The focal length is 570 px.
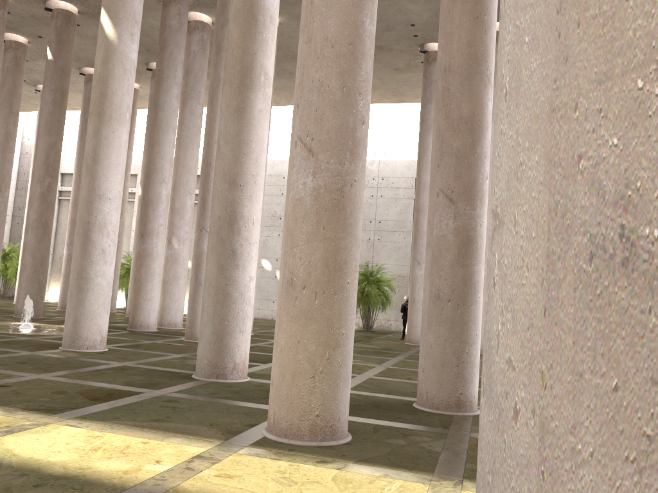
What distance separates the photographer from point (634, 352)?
100 cm

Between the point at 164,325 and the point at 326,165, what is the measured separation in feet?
46.4

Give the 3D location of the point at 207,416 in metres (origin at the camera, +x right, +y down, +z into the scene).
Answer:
(-1.29, 1.82, 6.07)

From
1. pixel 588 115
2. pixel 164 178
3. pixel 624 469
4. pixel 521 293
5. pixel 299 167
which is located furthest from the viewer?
pixel 164 178

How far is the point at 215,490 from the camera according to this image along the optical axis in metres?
3.87

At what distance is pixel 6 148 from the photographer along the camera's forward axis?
21619 millimetres

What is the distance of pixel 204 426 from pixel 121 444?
3.26 ft

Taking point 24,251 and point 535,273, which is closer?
point 535,273

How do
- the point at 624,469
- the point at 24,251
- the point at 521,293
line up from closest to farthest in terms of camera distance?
1. the point at 624,469
2. the point at 521,293
3. the point at 24,251

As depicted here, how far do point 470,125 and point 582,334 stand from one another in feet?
22.7

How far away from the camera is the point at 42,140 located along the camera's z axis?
61.1 feet

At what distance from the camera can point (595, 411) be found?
1.03 metres

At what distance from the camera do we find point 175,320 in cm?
1831

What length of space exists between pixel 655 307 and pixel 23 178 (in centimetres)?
3770

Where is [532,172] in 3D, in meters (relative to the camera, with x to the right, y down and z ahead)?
(0.43, -0.16, 1.20)

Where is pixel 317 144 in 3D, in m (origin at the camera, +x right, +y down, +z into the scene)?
(-0.11, -0.99, 5.51)

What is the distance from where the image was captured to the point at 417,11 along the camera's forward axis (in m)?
17.9

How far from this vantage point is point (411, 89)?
24.4 meters

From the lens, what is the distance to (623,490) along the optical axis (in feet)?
3.23

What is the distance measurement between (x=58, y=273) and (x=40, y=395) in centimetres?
2858

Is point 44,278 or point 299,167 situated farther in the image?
point 44,278

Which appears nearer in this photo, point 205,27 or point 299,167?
point 299,167

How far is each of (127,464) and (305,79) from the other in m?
3.80
